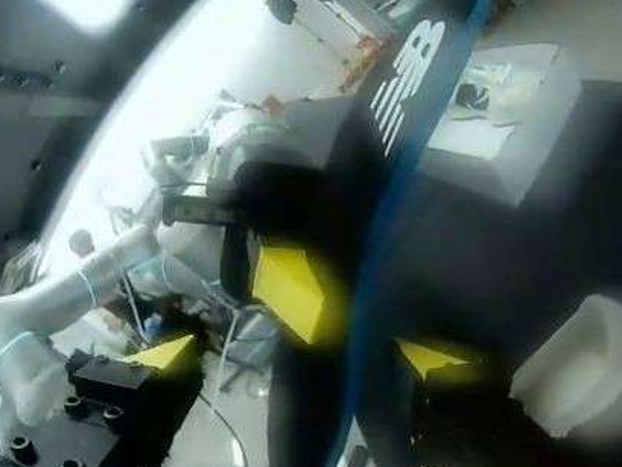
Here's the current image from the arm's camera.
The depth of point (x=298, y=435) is 0.1 meters.
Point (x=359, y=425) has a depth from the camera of 0.4 meters.
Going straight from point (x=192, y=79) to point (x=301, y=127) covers 2.8 meters.
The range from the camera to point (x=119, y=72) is 3.3 meters.
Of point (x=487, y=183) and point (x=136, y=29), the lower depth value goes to point (x=487, y=183).
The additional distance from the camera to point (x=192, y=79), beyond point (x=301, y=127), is 1.8 meters.
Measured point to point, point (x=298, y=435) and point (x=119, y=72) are 4.7 meters apart.
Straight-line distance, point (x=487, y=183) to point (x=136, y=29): 4.6 meters.
